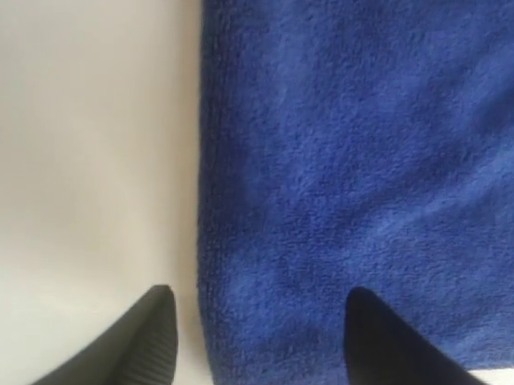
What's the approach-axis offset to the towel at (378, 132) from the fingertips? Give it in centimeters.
For the fingertips to be even with the towel at (378, 132), the arm must advance 2.2 centimetres.
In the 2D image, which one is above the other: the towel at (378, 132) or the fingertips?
The towel at (378, 132) appears above the fingertips in the 2D image.
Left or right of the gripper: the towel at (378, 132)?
Measured against the claw, the towel at (378, 132) lies right.
